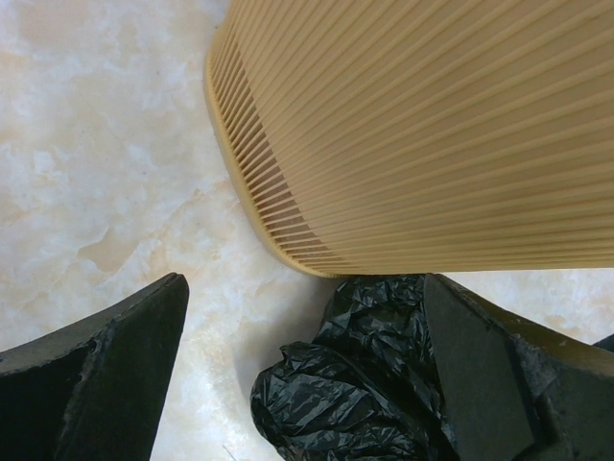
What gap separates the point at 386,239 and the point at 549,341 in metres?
0.123

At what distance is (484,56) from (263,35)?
5.06 inches

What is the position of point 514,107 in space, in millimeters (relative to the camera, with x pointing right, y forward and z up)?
(56, 112, 33)

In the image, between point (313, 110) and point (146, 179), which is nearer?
point (313, 110)

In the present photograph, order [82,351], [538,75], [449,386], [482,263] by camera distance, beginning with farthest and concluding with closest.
1. [482,263]
2. [449,386]
3. [538,75]
4. [82,351]

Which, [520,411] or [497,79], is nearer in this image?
[520,411]

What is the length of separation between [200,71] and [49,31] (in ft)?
0.364

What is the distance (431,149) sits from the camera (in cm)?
14.6

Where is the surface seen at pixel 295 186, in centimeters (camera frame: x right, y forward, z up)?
(-0.7, 24.2, 2.5)

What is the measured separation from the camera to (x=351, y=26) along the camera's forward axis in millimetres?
149

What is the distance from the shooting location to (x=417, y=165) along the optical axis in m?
0.156

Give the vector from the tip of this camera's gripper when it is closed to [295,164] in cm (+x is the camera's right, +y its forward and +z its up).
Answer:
(-0.6, 8.0, 5.6)

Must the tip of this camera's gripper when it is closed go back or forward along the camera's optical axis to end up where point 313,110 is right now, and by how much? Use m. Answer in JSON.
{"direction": "forward", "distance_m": 0.043}

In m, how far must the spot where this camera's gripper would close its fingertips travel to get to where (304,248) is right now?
0.137

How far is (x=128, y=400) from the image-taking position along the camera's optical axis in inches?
3.98

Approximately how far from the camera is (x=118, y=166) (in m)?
0.315

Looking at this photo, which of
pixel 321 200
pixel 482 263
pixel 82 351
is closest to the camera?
pixel 82 351

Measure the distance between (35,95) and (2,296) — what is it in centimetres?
14.7

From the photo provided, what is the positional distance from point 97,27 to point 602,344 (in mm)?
586

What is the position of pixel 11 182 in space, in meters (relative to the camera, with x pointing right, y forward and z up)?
(-0.212, 0.292, 0.034)

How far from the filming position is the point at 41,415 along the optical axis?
6.9 centimetres

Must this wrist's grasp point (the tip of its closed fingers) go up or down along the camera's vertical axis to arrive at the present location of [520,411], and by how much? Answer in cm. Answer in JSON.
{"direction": "down", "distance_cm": 1.7}

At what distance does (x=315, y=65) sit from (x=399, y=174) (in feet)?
0.195

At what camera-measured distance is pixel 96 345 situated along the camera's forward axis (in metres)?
0.086

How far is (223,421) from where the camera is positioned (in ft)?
1.090

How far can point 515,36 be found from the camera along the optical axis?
0.103m
